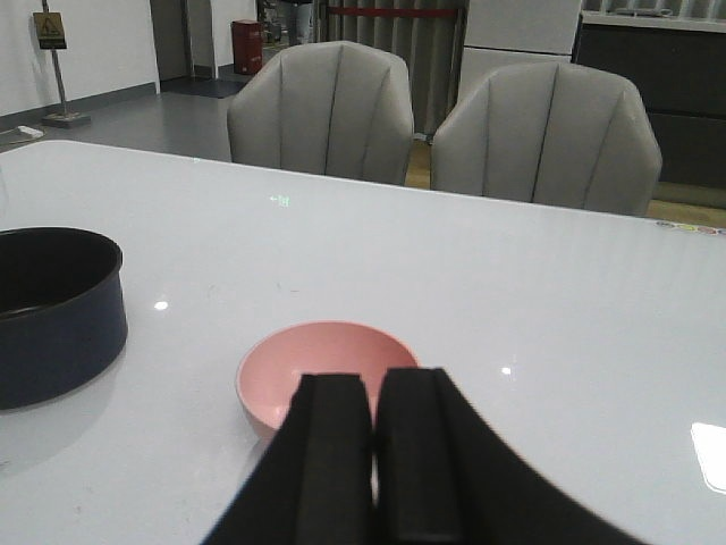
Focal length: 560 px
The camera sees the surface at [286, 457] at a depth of 0.08 m.
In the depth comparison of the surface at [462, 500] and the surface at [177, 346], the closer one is the surface at [462, 500].
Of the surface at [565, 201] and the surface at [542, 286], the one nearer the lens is the surface at [542, 286].
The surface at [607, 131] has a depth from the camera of 1.20 m.
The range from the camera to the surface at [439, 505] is 0.08 m.
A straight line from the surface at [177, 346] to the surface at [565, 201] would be 1.01 m long.
